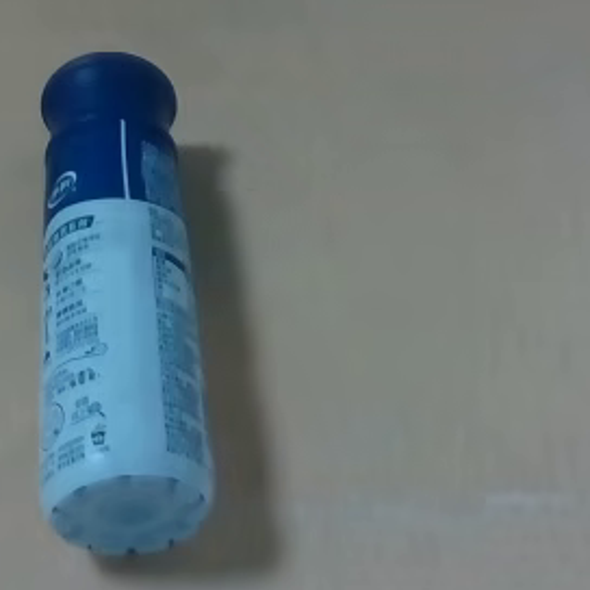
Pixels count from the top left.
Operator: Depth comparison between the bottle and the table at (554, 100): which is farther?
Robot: the table
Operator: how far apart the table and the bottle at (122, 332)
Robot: 0.249 m
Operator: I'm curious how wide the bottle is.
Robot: 0.048 m
